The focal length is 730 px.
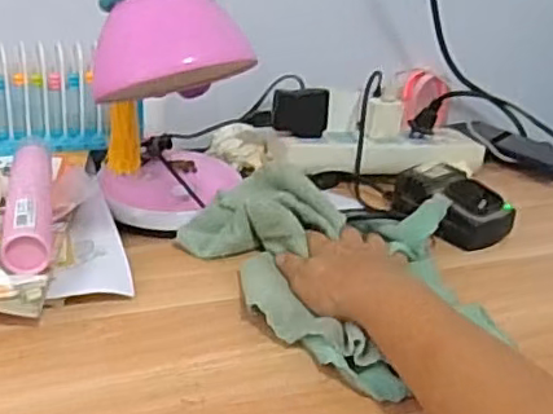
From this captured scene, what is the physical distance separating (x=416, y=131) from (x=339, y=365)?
0.392 m

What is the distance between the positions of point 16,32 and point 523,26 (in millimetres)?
836

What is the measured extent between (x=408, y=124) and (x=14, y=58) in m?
0.406

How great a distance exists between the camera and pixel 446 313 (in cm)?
44.3

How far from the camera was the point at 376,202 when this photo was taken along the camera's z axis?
28.74 inches

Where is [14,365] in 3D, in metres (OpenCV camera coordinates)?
(-0.170, 0.103, 0.456)

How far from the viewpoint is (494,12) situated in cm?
124.6

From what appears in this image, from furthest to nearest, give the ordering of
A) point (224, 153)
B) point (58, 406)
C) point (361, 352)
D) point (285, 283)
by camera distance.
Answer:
point (224, 153) > point (285, 283) > point (361, 352) > point (58, 406)

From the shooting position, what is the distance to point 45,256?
0.509m

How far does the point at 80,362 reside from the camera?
0.463 meters

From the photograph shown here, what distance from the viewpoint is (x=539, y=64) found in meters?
1.177

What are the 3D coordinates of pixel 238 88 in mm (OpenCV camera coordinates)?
(-42, -128, 806)

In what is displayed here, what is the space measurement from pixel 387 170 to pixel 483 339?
359 mm

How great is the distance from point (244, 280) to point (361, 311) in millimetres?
117

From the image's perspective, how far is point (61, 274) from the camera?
543 millimetres

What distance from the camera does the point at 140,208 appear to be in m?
0.637

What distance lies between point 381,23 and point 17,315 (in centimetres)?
52.2

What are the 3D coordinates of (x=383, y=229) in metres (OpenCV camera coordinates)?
(0.092, 0.020, 0.633)

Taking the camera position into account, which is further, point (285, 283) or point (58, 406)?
point (285, 283)

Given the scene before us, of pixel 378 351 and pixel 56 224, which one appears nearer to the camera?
pixel 378 351

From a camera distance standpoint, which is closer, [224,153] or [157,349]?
[157,349]

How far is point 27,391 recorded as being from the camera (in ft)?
1.431

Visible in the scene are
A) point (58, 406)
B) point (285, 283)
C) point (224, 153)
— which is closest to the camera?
point (58, 406)
